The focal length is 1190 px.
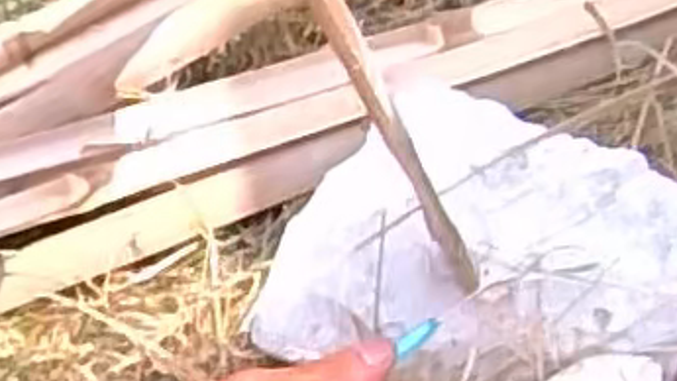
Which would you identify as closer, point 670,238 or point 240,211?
point 670,238

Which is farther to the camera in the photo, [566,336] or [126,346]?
[126,346]

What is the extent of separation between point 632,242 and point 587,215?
2.4cm

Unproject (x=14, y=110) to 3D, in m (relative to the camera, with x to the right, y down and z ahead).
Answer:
(-0.182, -0.045, 0.668)

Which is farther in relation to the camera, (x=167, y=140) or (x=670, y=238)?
(x=167, y=140)

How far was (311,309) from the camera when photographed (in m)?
0.567

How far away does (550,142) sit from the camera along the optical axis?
56.4 cm

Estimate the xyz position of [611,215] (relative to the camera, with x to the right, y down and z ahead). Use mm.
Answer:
(126, 11, 553)

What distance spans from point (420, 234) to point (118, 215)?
0.174m

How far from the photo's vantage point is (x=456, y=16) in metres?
0.661

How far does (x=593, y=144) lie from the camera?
568 mm

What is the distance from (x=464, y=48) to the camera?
65.5 cm

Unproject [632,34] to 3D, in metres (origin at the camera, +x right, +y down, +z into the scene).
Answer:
(0.160, -0.085, 0.647)

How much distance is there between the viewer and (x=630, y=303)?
54.3 centimetres

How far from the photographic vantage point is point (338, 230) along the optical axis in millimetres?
577

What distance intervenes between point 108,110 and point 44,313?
0.377 feet

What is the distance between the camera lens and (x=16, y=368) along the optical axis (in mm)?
628

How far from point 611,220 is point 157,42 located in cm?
25.8

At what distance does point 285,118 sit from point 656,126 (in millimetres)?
195

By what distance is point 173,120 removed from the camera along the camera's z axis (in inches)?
25.76
